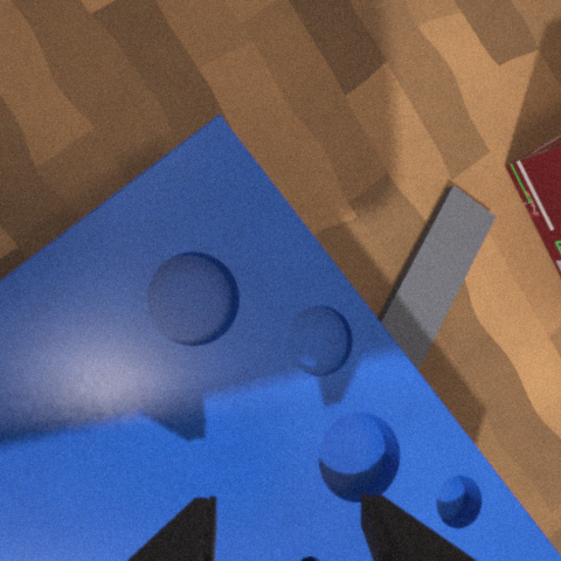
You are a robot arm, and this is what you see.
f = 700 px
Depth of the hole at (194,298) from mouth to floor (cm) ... 0.8
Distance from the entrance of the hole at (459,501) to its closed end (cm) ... 0.9
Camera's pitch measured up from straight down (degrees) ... 20
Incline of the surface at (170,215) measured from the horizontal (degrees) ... 0
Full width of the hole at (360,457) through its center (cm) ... 2.5
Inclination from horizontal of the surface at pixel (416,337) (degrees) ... 0
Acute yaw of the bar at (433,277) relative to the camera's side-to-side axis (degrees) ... 59
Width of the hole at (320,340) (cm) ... 2.0
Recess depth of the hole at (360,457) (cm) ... 0.9
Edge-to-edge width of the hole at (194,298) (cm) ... 2.5
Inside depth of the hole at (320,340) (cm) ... 0.4
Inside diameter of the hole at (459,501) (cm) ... 1.5
